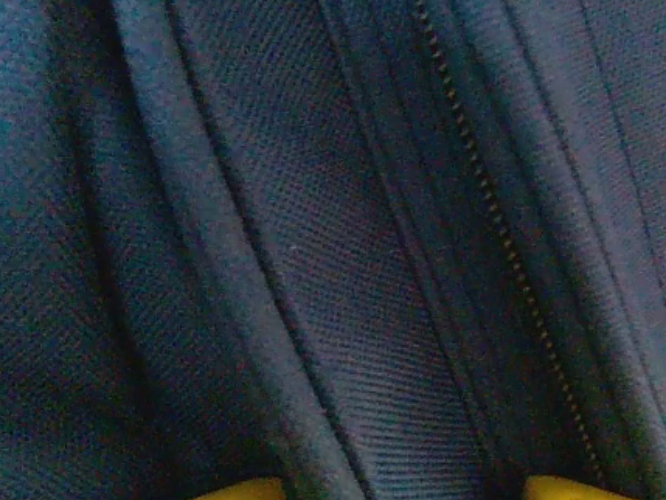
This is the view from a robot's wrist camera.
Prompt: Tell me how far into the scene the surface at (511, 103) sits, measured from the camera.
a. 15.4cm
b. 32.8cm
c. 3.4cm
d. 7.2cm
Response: d. 7.2cm

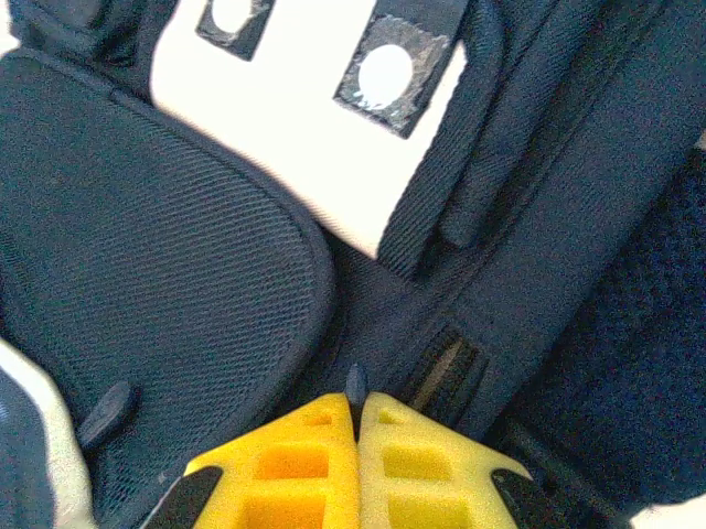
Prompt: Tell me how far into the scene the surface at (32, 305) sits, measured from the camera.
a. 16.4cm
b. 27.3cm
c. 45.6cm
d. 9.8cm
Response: a. 16.4cm

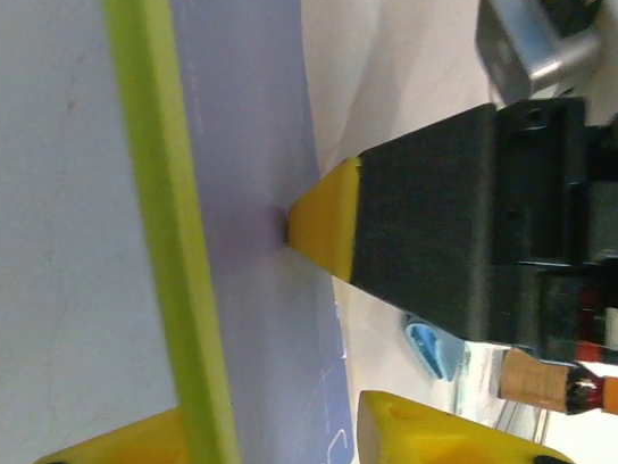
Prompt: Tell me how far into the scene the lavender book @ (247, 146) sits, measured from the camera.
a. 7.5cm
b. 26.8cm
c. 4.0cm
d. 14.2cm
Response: d. 14.2cm

